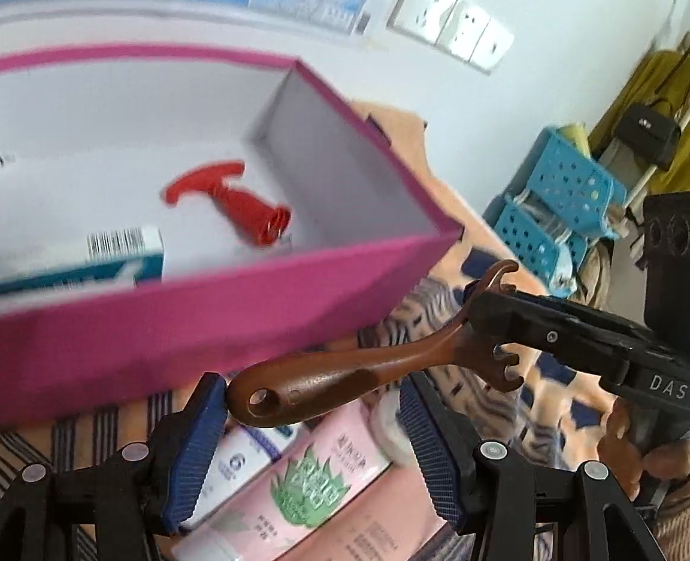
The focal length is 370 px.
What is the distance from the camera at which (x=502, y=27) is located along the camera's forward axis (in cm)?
43.7

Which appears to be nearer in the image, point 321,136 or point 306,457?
point 306,457

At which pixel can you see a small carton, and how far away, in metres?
(74, 265), 0.134 metres

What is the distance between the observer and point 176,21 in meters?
0.254

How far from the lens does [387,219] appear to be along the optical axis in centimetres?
26.3

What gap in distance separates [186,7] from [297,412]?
34.8 cm

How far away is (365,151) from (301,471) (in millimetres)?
221

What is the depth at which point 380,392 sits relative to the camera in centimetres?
24.3

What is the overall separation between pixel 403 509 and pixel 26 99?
0.390 meters

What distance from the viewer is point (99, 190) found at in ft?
0.785

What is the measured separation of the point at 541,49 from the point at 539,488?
28.76 inches

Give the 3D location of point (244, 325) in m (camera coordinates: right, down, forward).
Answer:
(-0.046, 0.020, 0.163)

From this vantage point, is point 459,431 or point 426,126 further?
point 426,126

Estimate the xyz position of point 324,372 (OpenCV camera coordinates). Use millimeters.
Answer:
(-7, 31, 122)

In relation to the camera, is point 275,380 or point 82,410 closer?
point 275,380

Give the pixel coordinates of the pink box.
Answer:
(171, 343)

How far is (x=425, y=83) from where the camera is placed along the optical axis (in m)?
0.475

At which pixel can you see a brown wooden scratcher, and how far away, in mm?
(344, 379), 125 mm

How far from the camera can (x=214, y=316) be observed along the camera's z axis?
0.464 ft

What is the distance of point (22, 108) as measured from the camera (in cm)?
18.3
